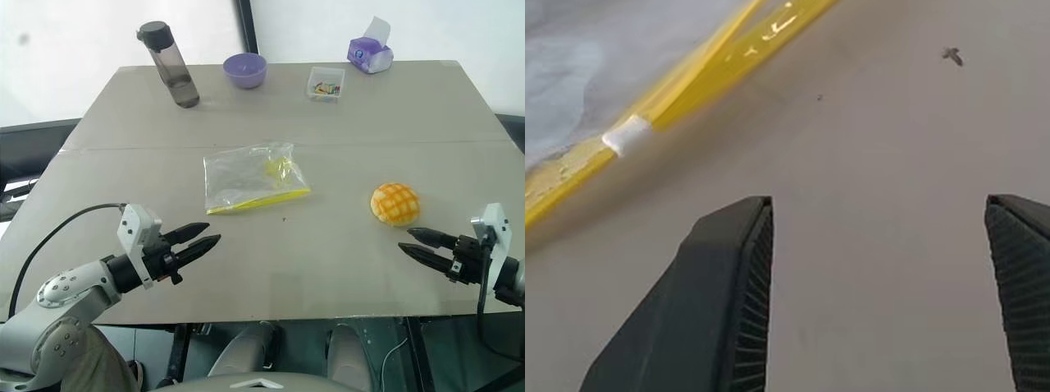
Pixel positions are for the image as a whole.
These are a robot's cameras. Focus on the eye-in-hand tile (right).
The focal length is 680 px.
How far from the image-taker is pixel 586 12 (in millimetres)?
217

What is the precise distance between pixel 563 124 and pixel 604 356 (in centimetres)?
13.7

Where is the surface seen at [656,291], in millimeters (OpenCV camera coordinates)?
(-14, 10, 75)

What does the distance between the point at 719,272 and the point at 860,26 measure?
17.5 cm

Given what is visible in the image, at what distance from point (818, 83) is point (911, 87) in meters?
0.031

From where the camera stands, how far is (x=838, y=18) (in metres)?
0.235

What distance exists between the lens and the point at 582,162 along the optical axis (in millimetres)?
177

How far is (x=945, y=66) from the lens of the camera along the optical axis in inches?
9.05

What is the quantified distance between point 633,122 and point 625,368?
12.4 cm

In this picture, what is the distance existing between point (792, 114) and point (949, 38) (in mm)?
69

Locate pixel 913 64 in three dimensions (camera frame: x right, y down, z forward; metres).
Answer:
(0.043, -0.044, 0.228)

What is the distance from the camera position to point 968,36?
239mm

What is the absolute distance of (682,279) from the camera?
75mm

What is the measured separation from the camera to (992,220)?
0.340ft

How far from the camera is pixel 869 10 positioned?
9.41 inches

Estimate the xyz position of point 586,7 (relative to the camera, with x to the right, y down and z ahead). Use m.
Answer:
(-0.064, -0.060, 0.217)

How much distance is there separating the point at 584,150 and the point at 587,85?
0.097 ft

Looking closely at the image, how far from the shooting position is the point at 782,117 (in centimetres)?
20.8
